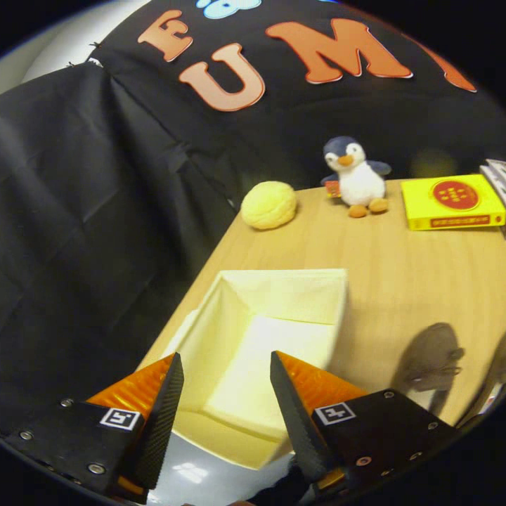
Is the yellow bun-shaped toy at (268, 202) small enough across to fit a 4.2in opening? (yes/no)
no

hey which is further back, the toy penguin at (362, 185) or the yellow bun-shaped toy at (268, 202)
The yellow bun-shaped toy is the farther one.

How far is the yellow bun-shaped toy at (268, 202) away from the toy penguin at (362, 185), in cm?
25.5cm or so.

